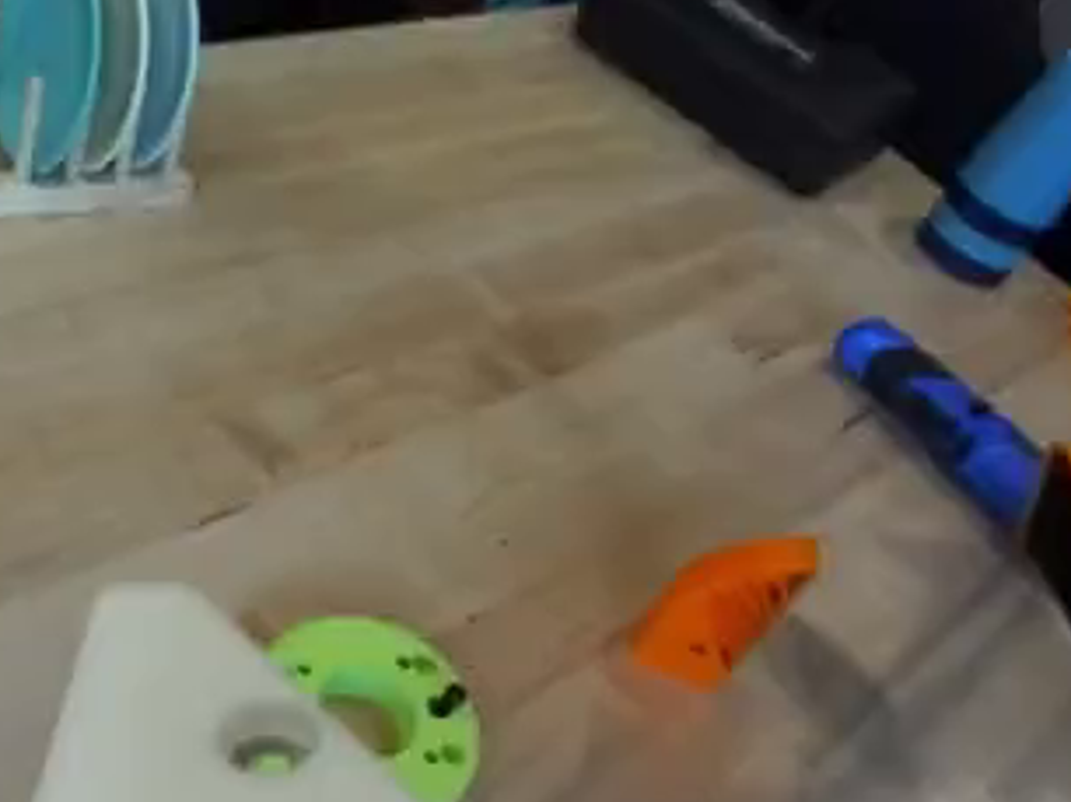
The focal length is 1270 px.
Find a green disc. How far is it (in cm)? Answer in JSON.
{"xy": [355, 660], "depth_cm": 47.8}
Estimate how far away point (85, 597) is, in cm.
47.8
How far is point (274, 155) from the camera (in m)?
0.730
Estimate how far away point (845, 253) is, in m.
0.889
